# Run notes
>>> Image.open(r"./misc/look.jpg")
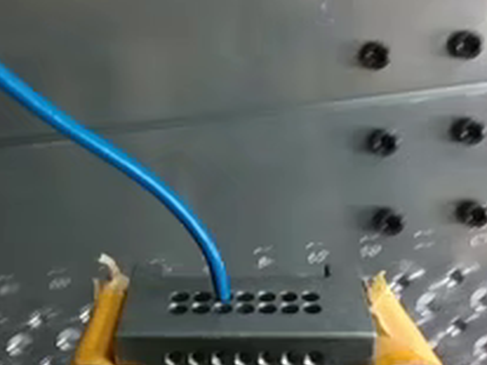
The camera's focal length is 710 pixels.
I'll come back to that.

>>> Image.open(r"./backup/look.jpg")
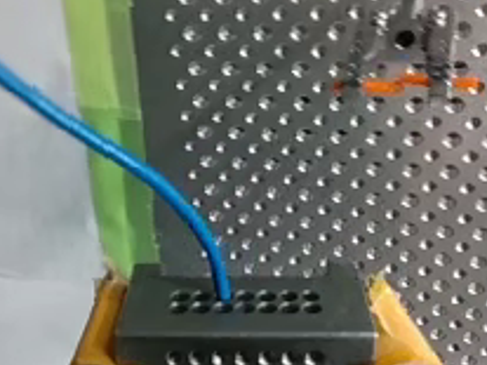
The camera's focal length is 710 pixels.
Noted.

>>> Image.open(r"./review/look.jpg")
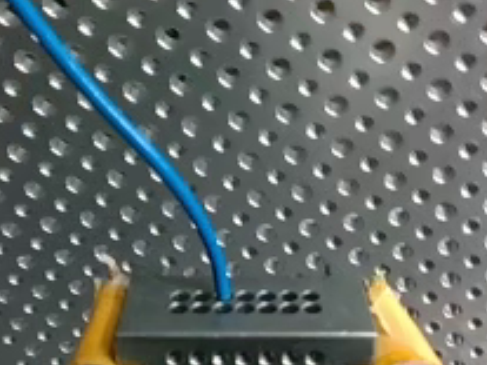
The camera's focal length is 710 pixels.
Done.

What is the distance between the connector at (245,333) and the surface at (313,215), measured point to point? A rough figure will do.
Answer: About 213 mm.
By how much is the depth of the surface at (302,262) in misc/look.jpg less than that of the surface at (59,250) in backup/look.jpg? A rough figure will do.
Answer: 244 mm.
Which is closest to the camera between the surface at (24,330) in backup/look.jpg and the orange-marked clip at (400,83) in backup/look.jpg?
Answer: The orange-marked clip at (400,83) in backup/look.jpg.
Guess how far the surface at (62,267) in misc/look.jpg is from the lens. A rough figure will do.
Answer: About 268 mm.
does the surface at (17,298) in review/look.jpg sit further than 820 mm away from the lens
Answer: No.
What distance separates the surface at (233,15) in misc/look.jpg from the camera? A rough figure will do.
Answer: About 246 mm.
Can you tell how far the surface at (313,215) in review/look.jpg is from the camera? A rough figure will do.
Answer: About 321 mm.
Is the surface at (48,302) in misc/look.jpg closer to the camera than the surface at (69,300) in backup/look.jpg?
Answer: Yes.
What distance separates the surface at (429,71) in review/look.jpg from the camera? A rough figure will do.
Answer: About 280 mm.
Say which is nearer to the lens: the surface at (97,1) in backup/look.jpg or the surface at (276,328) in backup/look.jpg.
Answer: The surface at (276,328) in backup/look.jpg.
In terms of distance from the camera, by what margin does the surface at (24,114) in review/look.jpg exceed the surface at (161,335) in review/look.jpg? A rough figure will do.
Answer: About 192 mm.
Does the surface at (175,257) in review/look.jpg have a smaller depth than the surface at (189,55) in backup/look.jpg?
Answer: Yes.
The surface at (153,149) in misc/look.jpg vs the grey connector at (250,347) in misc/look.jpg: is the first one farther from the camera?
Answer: Yes.
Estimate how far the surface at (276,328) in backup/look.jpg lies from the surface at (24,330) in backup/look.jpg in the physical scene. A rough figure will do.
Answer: About 500 mm.
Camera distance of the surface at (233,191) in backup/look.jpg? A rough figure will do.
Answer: About 439 mm.
